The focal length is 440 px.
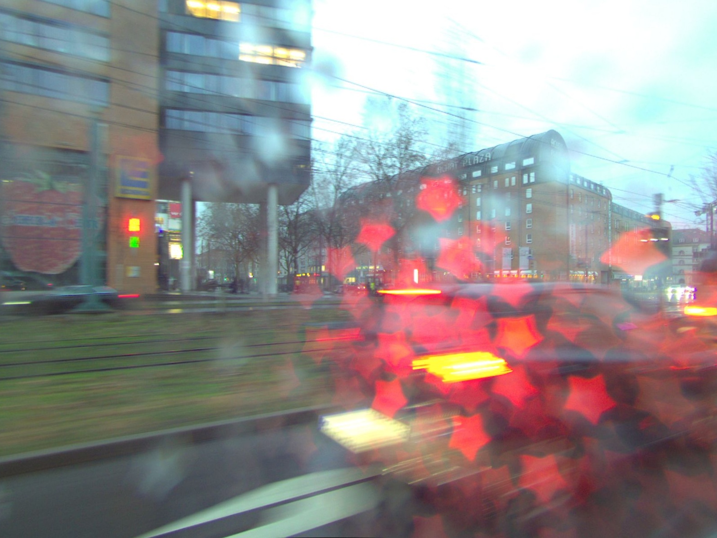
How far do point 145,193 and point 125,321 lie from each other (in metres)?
20.9

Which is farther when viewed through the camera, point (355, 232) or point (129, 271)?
point (355, 232)

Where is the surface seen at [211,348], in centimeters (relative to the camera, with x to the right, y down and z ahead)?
(-333, 173, 981)

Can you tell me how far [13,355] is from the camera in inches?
341

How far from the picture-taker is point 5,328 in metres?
12.6

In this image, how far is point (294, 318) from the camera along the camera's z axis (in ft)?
53.9

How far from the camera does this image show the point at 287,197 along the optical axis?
1898 inches

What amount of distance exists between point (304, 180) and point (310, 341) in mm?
30430

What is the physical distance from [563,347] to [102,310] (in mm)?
16092

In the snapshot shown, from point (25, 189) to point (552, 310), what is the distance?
35559 millimetres

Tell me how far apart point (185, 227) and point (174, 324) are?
24652 millimetres

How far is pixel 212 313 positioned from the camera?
16.9 m

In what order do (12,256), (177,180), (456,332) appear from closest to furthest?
(456,332) < (12,256) < (177,180)

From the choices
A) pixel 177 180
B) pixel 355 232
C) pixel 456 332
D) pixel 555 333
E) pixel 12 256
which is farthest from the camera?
pixel 355 232

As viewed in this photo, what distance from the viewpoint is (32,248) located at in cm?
2901

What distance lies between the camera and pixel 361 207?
143 feet

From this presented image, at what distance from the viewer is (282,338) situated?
1148cm

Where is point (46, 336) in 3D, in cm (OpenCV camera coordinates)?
(-817, 171, 1111)

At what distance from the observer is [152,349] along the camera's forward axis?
9.49 m

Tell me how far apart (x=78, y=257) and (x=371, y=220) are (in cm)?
2447

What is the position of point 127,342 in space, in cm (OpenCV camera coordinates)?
(-569, 174, 1053)

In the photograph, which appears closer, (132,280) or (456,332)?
(456,332)

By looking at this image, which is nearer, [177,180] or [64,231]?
[64,231]
